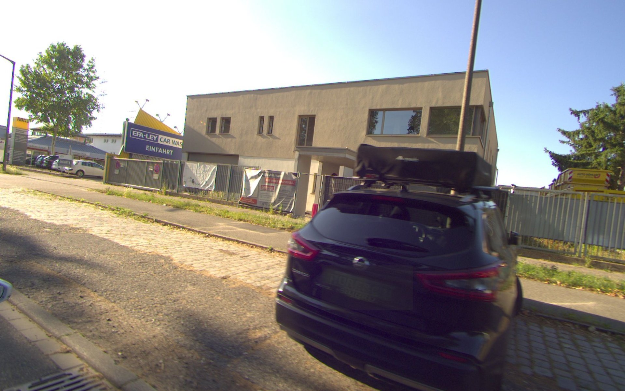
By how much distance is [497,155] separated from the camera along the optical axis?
30220 millimetres

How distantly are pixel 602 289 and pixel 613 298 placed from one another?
0.32 m

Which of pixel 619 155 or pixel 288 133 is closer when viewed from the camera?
pixel 288 133

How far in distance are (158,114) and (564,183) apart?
30372 mm

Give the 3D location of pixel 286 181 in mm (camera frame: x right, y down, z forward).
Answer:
(-1265, -989, 14861)

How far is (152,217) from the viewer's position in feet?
32.2

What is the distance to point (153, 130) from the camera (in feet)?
88.4

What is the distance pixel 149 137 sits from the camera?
26.8 m

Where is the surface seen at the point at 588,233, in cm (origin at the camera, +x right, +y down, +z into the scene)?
(803, 81, 939)

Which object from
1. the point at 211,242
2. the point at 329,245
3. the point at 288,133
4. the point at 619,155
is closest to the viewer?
the point at 329,245

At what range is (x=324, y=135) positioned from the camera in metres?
19.7

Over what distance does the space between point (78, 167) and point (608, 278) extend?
36.0 metres

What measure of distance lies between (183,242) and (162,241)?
49 cm

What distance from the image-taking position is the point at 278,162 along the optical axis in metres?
21.5

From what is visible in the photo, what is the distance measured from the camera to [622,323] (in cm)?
466

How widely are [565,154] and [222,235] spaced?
3327 cm

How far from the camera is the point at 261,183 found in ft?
51.2

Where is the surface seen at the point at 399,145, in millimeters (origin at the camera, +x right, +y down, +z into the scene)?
(4620, -3039, 17242)

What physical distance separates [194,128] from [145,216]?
58.5ft

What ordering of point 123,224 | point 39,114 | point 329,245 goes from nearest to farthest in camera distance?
point 329,245 < point 123,224 < point 39,114

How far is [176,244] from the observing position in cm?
709

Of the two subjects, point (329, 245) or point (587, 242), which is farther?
point (587, 242)
